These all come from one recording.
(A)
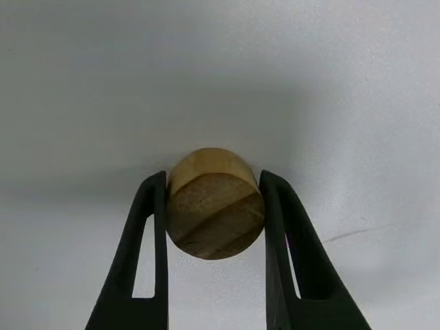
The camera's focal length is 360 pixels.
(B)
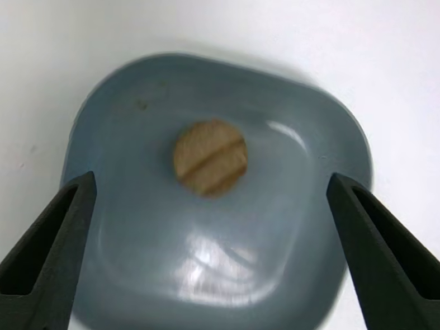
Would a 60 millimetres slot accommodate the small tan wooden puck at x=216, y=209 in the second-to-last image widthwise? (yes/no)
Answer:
Yes.
